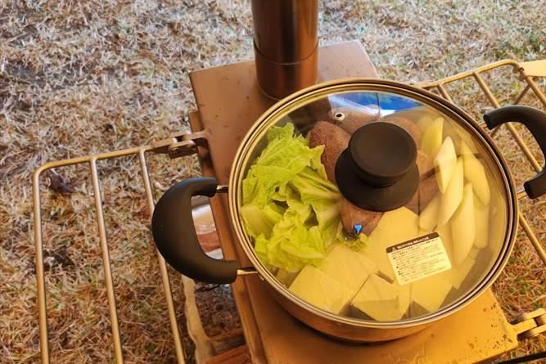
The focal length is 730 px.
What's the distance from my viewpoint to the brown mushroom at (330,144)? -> 0.582 m
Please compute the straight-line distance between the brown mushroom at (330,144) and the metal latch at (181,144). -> 0.164 m
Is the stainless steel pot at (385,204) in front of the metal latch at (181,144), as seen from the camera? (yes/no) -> yes
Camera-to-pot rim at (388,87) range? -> 0.611 m
